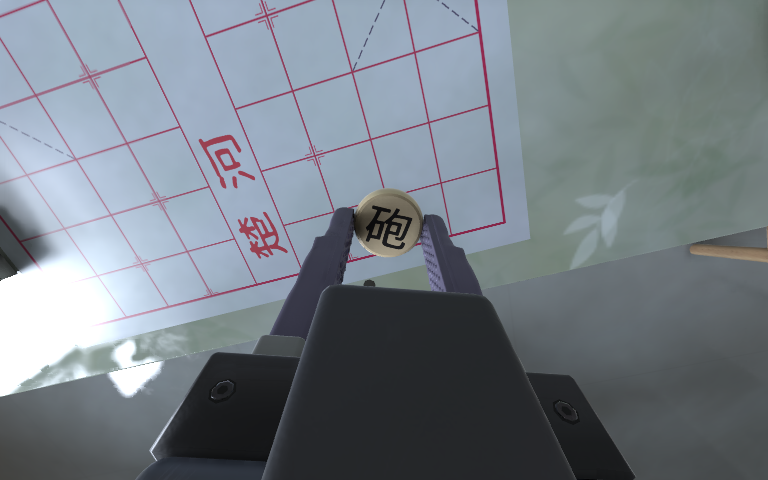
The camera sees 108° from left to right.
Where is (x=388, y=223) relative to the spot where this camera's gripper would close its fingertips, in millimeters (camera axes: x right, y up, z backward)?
(0, 0, 12)

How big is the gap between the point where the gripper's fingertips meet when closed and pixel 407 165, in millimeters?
85

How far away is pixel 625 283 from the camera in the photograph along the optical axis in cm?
75.8

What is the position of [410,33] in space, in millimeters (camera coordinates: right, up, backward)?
(19, 149, -202)

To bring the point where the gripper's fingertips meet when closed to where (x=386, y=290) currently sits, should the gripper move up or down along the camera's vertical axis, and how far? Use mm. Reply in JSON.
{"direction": "down", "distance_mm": 19}

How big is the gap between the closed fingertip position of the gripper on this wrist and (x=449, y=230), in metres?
0.102

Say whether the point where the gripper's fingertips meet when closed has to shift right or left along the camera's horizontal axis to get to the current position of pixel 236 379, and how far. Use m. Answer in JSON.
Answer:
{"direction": "left", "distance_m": 0.032}

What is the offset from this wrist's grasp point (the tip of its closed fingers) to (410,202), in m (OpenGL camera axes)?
(0.012, 0.011, 0.015)

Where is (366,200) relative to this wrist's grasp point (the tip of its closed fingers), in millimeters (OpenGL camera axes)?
(-12, 12, 15)

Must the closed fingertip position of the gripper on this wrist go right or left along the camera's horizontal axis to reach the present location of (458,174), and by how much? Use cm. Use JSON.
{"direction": "right", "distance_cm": 6.0}

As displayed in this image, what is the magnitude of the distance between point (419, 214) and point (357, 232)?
3.6cm

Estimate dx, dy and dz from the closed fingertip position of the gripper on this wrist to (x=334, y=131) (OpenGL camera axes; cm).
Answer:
(-4.2, 7.7, -5.6)

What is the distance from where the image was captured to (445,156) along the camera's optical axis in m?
0.231

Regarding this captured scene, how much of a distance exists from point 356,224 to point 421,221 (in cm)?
3.7

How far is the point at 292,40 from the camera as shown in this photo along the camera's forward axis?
0.666 ft

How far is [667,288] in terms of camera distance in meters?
0.763

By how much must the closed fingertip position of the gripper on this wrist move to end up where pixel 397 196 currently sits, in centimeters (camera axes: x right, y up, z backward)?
(0.5, 1.4, 1.7)

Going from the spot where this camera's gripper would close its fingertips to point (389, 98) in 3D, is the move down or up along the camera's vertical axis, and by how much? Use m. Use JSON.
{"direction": "up", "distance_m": 0.100}

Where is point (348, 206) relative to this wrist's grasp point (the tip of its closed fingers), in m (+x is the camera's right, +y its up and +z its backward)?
(-0.034, 0.020, -0.077)

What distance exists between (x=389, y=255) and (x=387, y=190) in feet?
0.123
